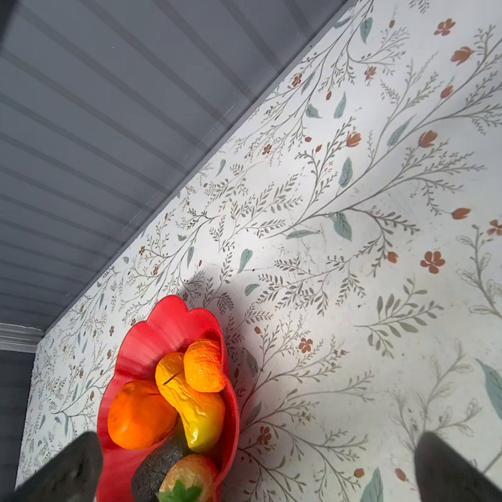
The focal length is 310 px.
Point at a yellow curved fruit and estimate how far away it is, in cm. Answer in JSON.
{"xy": [199, 407], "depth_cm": 30.9}
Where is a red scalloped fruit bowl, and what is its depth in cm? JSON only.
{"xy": [174, 325], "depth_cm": 39.2}
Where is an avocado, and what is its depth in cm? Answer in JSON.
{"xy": [152, 471], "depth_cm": 31.8}
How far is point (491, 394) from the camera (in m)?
0.20
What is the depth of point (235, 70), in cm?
45.6
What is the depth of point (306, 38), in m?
0.44
